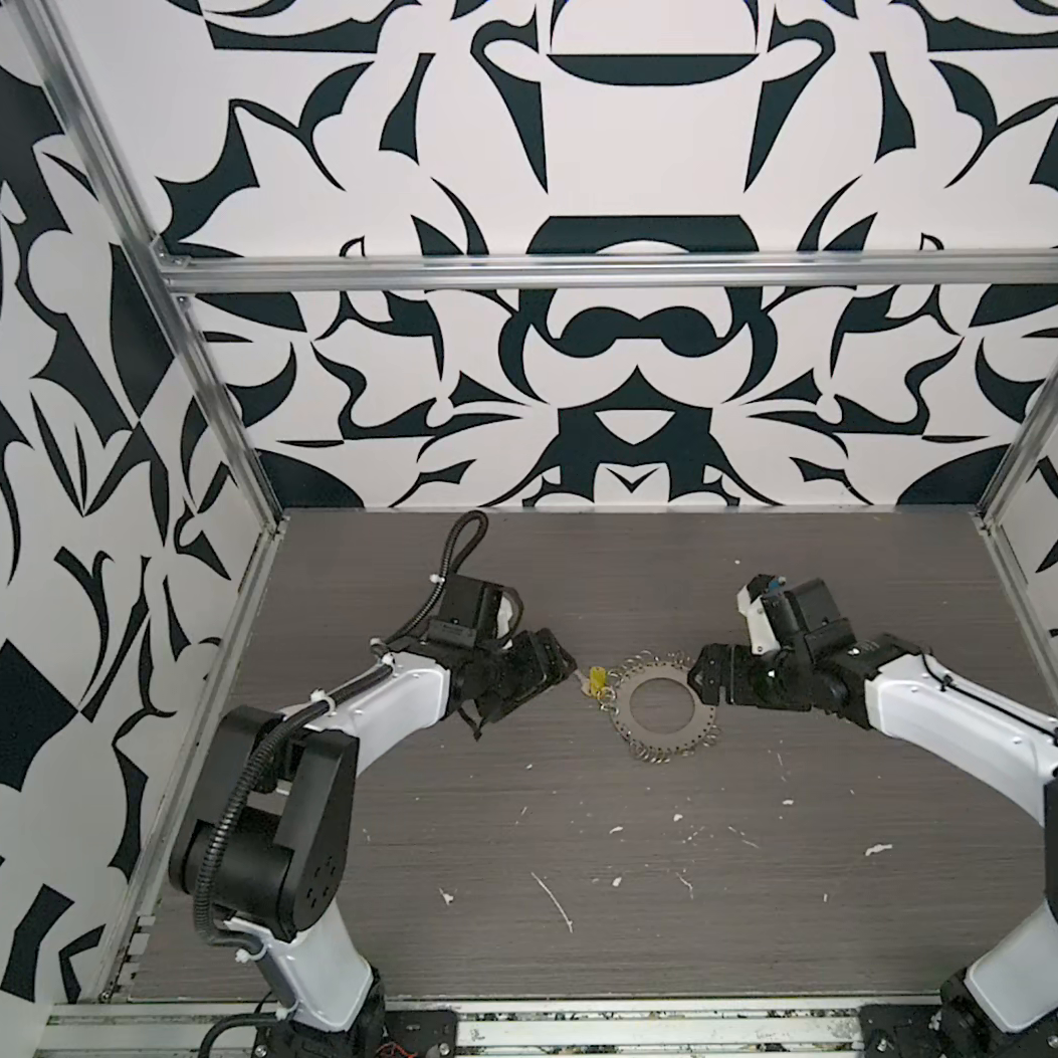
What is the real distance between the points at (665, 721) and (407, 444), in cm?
57.5
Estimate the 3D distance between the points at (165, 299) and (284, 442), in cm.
26.3
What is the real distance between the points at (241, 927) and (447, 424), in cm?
78.3
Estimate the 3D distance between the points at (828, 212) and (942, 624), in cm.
59.1
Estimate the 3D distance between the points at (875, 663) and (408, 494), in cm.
84.2
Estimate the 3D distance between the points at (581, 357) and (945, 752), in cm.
71.2
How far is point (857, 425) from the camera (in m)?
1.160
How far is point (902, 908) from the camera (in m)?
0.847
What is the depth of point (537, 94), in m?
0.808
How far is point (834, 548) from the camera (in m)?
1.259
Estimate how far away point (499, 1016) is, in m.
0.786
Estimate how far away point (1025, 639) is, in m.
1.123
